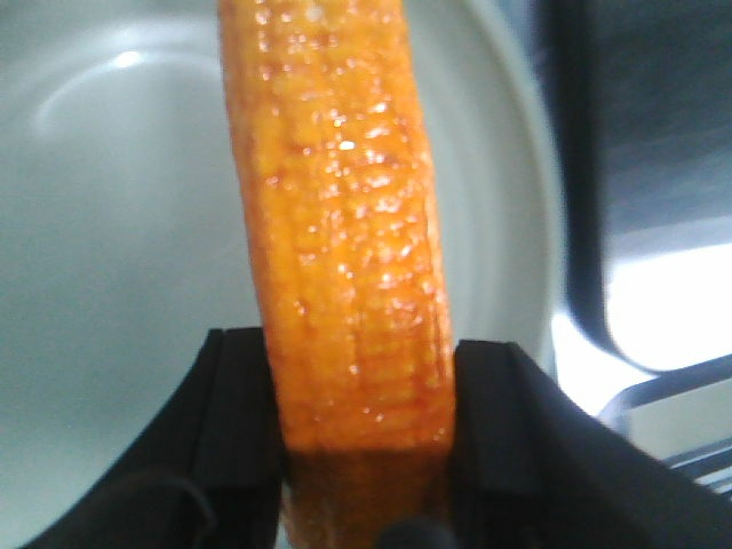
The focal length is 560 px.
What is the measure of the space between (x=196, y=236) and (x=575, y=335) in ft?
0.35

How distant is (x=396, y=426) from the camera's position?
0.09m

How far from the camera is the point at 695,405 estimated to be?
0.17m

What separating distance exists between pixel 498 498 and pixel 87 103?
133 millimetres

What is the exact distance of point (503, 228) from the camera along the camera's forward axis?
15.3 centimetres

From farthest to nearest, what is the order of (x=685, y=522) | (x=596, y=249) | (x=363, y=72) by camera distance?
(x=596, y=249) > (x=363, y=72) > (x=685, y=522)

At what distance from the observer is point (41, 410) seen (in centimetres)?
14.7

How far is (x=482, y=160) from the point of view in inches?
6.02

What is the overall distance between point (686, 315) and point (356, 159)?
0.361ft

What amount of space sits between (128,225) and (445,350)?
9.8 cm

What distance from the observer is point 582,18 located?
136 mm

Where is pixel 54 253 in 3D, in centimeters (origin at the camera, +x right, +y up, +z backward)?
(-8.1, -0.1, -14.6)

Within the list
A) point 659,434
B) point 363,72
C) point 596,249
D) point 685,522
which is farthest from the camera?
point 659,434

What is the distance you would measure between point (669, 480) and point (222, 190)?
12.2 centimetres

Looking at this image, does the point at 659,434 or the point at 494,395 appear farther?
the point at 659,434

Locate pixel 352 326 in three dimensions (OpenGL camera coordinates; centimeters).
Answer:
(-0.2, -1.2, -8.4)

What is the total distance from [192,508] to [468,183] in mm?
111

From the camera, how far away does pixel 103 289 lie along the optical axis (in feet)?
0.49

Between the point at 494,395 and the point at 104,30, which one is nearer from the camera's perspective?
the point at 494,395

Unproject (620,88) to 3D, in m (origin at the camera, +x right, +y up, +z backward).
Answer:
(0.062, 0.039, -0.138)

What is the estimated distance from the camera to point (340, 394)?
0.279 ft

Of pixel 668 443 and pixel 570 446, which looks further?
pixel 668 443

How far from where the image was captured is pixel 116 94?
0.15m
